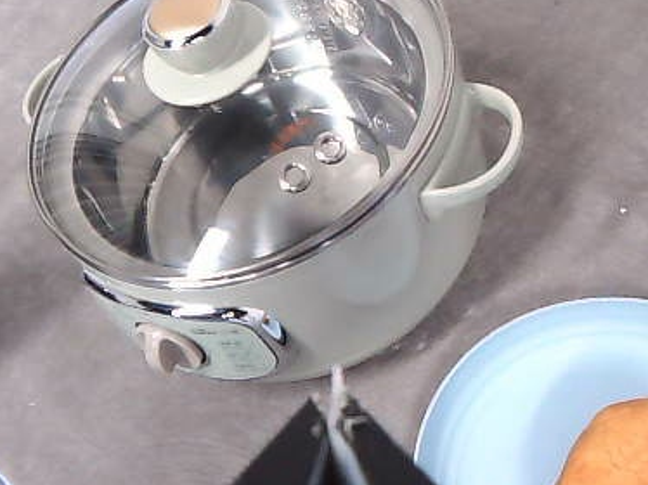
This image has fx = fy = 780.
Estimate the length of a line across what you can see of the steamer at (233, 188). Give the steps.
Real span ~ 22.6 cm
Edge pixels: (94, 290), (449, 30)
Apparent span = sqrt((449 - 94)**2 + (290 - 30)**2) = 440 px
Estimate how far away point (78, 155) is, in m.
0.443
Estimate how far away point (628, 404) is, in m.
0.367
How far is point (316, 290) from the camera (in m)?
0.375
